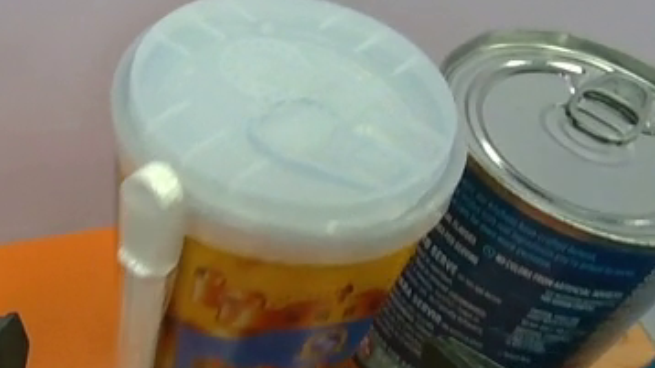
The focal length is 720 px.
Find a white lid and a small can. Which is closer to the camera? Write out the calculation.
White lid: at (304, 121), depth ≈ 12.5 cm
Small can: at (604, 176), depth ≈ 18.3 cm
Compare the depths: 12.5 < 18.3
Closer to the camera: white lid
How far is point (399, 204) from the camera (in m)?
0.120
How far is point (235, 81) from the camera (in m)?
0.128
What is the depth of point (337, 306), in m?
0.130
